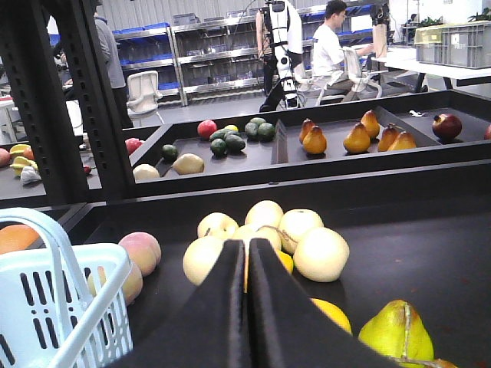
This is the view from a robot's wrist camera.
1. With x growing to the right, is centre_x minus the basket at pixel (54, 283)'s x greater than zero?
yes
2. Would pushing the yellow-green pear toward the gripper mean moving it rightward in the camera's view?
no
